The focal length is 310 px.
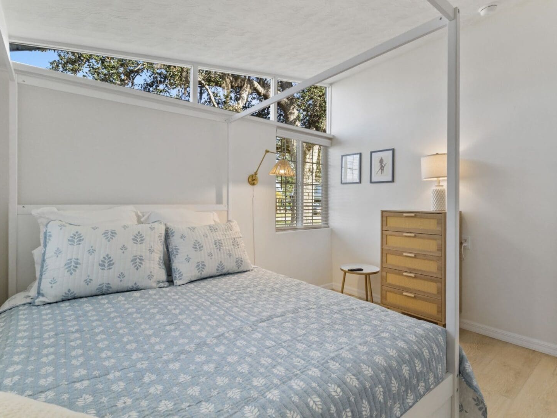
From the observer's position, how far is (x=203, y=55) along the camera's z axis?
2819 millimetres

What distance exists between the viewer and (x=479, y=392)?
4.35 ft

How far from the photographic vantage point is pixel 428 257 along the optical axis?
2.67m

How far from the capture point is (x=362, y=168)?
371cm

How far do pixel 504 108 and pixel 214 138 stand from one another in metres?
2.58

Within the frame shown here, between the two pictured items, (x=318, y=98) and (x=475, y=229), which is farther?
(x=318, y=98)

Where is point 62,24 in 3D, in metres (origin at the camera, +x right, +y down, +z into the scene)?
(-1.41, -1.21, 2.07)

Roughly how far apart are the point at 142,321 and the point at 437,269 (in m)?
2.34

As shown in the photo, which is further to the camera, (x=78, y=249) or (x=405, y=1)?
(x=405, y=1)

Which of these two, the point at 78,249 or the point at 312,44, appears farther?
the point at 312,44

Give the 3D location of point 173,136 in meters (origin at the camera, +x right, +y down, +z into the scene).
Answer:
(-0.91, -0.63, 2.71)

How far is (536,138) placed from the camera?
238 cm

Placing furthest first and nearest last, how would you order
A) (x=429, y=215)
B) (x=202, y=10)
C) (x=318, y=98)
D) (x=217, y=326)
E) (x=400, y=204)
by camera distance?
(x=318, y=98) > (x=400, y=204) > (x=429, y=215) > (x=202, y=10) > (x=217, y=326)

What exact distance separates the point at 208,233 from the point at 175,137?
1.05 meters

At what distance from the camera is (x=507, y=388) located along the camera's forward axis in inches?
75.1

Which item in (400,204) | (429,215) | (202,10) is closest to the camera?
(202,10)

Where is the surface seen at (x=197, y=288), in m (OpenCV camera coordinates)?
(-0.49, 0.48, 1.88)

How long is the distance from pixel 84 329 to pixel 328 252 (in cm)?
314

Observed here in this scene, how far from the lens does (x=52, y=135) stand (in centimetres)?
217

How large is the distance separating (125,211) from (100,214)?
0.58 feet

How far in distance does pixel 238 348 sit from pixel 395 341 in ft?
1.93

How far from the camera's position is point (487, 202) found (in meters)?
2.65

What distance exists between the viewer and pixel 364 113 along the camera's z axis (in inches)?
145
